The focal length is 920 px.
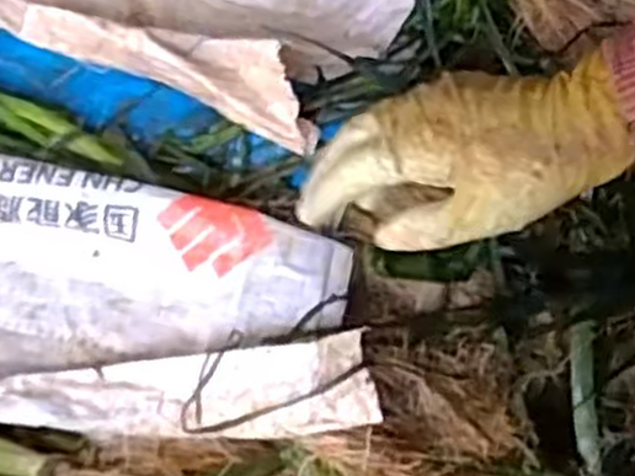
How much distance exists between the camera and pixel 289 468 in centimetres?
52.9

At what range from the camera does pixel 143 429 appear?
1.694 ft

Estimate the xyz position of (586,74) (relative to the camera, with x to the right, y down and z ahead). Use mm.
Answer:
(121, -73, 399)

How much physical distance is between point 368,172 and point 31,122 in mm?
278

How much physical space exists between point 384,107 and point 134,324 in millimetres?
207

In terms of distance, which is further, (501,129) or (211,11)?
(211,11)

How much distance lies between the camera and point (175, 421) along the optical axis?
51.2 cm

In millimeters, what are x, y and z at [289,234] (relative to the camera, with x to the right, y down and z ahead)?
(-15, -3, 532)

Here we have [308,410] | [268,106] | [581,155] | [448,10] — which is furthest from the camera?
[448,10]

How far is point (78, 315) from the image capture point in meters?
0.559

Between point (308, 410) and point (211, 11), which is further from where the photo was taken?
point (211, 11)

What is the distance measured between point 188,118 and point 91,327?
0.479 ft

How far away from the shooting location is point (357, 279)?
53.7cm

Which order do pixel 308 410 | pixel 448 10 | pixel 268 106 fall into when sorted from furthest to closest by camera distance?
pixel 448 10
pixel 268 106
pixel 308 410

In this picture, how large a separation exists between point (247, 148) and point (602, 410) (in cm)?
32.2

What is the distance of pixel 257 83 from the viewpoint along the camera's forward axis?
567mm

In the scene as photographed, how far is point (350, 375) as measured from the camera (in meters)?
0.499

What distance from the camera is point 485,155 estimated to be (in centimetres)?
40.0

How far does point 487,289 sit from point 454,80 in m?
0.200

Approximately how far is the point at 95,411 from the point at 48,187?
0.137m

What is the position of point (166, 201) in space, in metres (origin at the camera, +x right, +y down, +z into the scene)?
(-0.086, -0.023, 0.546)

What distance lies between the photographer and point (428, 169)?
41.2 cm

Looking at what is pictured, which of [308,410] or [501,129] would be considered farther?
[308,410]
